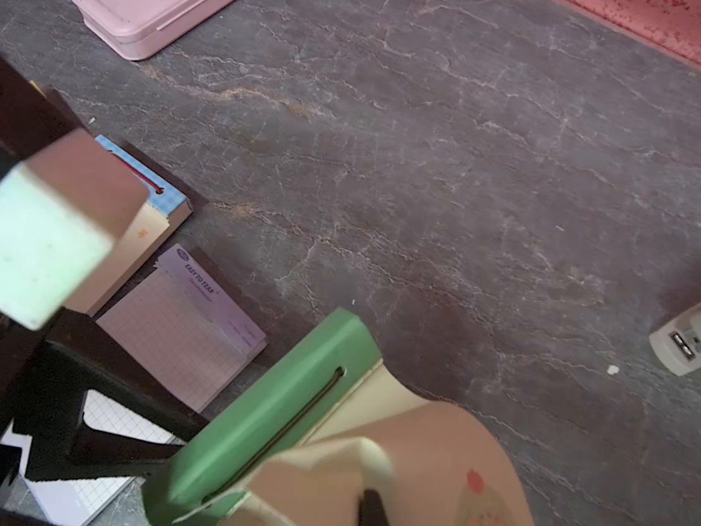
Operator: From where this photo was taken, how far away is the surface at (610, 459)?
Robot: Close to 25 cm.
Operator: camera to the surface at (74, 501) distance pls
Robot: About 23 cm.
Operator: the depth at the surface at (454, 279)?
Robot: Around 29 cm.
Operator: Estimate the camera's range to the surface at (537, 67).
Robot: Roughly 38 cm from the viewpoint.
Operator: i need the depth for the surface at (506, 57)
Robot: The camera is 39 cm from the surface at (506, 57).
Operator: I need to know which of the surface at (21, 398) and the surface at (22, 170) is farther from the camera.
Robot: Looks like the surface at (21, 398).
